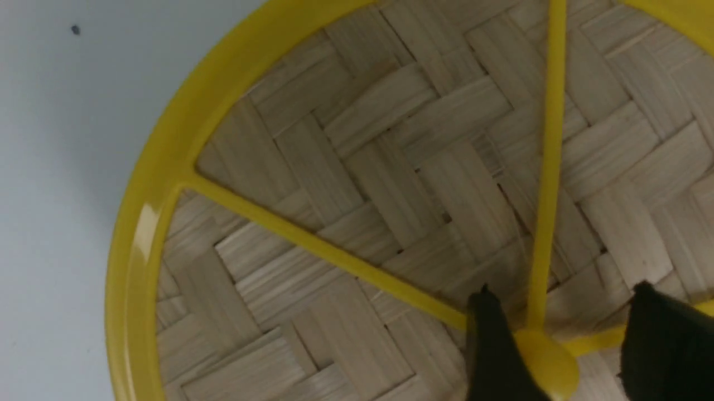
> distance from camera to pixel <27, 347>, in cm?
approximately 21.2 centimetres
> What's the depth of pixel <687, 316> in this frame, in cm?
approximately 9.5 centimetres
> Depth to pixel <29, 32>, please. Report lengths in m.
approximately 0.204 metres
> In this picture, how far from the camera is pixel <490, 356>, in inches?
approximately 3.5 inches
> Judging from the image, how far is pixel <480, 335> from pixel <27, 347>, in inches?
approximately 8.0 inches
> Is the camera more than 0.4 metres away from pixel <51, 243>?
no
